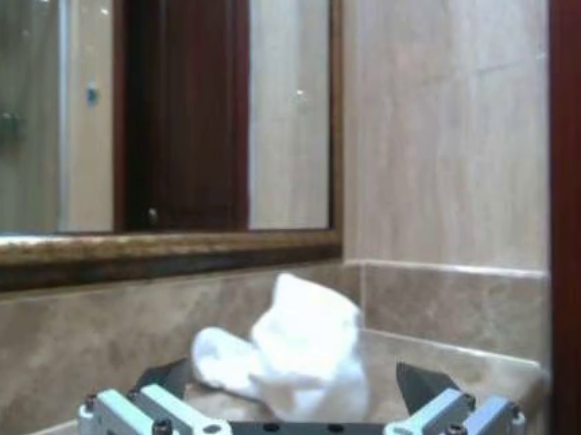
Estimate how far from the lens the spot at pixel (259, 214) is.
116.8 centimeters.
At what distance from the camera does the spot at pixel (577, 369) appear?
73.4 centimeters.
What's the z-distance of the spot at pixel (531, 336) from the camera?
77.7 centimeters.
Depth reading at the spot at pixel (306, 322)?
55.1 centimeters.
Which is nearer to the camera, would you say: the spot at pixel (113, 138) or the spot at pixel (42, 182)?
The spot at pixel (113, 138).
Based on this photo, what's the distance between the spot at pixel (117, 101) and the spot at pixel (113, 138)?
10.5 centimeters.
How far does the spot at pixel (42, 182) sit from the spot at pixel (531, 336)?
198.7 centimeters.
From the camera, how far is the spot at pixel (117, 101)?
162.6 centimeters.
